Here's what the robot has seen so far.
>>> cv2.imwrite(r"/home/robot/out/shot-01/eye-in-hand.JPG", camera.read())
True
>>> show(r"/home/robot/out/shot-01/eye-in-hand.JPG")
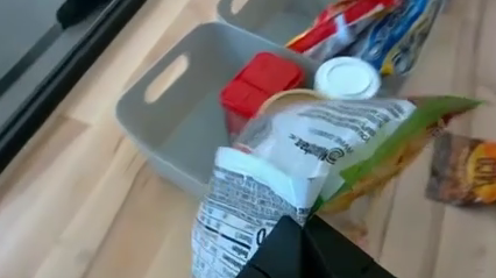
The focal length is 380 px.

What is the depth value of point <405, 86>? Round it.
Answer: 40 cm
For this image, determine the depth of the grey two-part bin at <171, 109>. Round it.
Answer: 37 cm
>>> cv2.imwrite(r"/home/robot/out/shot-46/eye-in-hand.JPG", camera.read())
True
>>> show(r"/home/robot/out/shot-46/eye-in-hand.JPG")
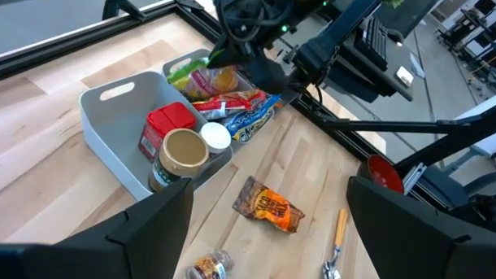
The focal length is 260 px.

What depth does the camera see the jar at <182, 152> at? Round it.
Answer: 32 cm
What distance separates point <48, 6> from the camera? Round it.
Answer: 156 cm
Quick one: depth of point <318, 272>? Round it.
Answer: 45 cm
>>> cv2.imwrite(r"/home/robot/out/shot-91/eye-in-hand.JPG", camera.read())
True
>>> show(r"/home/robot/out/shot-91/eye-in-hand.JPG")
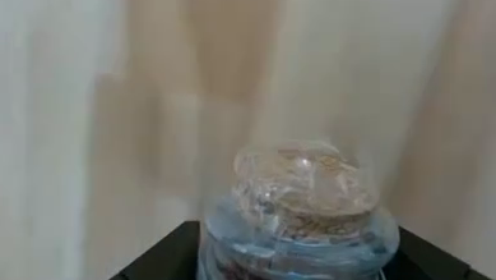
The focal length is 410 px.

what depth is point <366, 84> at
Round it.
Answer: 11 cm
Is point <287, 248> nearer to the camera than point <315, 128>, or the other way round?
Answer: point <287, 248>
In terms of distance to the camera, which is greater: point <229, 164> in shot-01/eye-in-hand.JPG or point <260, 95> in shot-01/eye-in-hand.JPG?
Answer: point <260, 95> in shot-01/eye-in-hand.JPG
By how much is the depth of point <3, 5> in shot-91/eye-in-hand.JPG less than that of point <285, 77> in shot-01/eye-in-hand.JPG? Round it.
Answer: 21 cm
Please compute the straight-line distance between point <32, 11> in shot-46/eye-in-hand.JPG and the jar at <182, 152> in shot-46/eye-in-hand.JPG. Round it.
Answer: 180 cm
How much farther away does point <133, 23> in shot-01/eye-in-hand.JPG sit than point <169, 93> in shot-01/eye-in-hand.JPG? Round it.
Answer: 13 cm
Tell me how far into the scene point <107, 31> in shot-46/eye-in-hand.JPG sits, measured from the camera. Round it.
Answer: 50 cm
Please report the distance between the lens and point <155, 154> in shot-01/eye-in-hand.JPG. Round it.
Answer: 30 cm
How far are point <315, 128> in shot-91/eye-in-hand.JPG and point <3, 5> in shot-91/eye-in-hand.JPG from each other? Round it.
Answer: 8 cm
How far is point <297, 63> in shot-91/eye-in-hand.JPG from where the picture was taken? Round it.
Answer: 11 cm
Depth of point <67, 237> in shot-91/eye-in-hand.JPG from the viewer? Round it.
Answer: 12 cm
